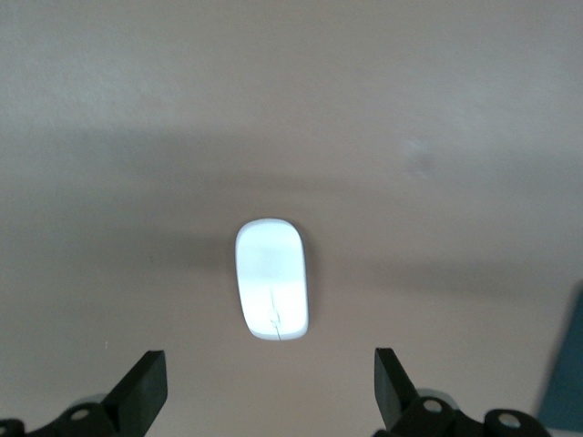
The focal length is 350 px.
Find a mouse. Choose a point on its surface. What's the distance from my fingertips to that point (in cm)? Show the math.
Where the fingertips would meet: at (272, 355), depth ~ 16.4 cm
Mouse: at (271, 289), depth ~ 31.7 cm
Forward = object depth - fingertip depth = 31.7 - 16.4 = 15.3 cm
Right of the fingertips ~ -1.1 cm
Down from the fingertips ~ -0.3 cm
Total distance = sqrt(forward**2 + right**2 + down**2) = sqrt(15.3**2 + (-1.1)**2 + (-0.3)**2) = 15.3 cm
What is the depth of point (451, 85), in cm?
27.3
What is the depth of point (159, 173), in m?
0.306
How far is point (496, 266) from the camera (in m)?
0.309
